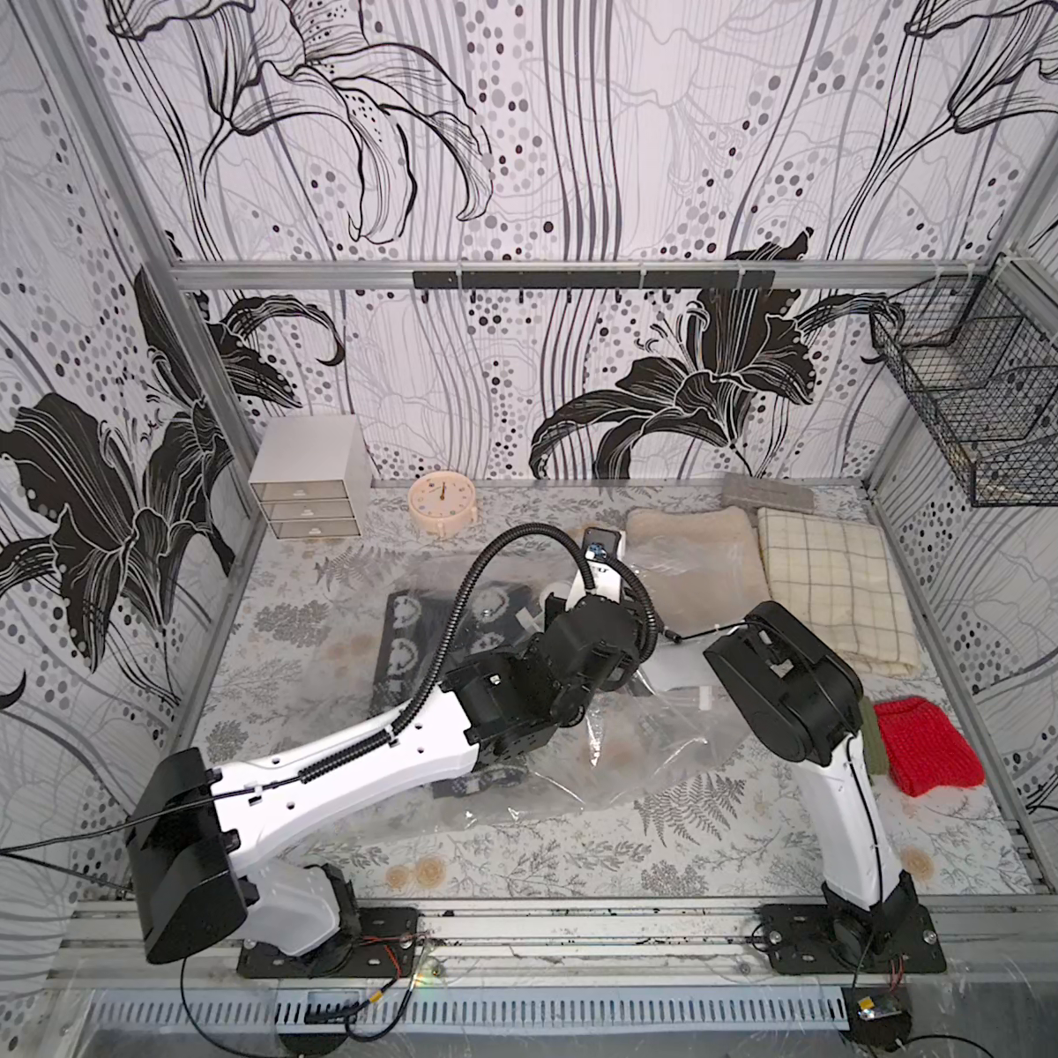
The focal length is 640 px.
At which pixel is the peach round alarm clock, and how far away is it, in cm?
(440, 502), 117.0 cm
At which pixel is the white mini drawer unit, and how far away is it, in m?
(309, 474), 1.087 m
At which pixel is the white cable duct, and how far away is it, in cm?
(690, 1009), 71.1 cm
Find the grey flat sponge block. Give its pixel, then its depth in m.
(747, 491), 1.179 m
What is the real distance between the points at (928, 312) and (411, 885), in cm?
109.8
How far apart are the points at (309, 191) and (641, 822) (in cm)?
94.2
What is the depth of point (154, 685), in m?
0.931
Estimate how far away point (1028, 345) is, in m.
0.844
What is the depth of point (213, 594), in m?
1.117
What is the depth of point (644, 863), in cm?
80.8
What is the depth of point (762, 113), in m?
0.800
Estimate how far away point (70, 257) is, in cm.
75.7
